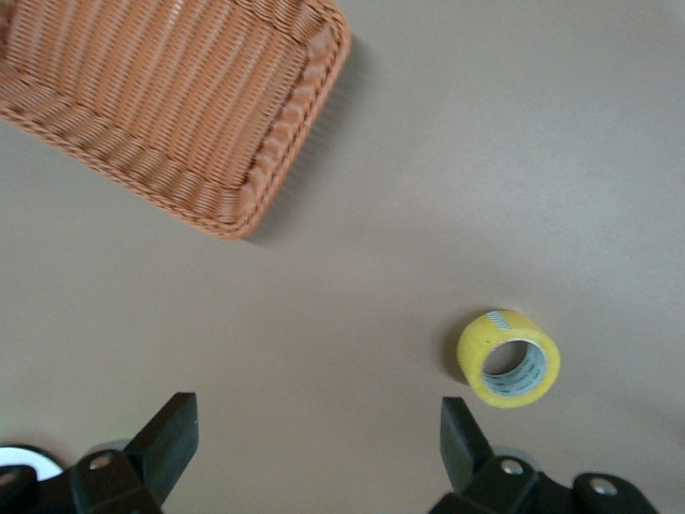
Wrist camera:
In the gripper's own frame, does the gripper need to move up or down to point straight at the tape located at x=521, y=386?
down
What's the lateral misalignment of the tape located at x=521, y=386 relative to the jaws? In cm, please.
22.9 centimeters to the right
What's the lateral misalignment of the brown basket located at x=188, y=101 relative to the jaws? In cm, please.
15.5 centimeters to the left
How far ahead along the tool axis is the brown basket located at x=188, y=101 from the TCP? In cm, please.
approximately 28.8 centimeters
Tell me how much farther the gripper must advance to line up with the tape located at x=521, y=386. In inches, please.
approximately 13.4 inches
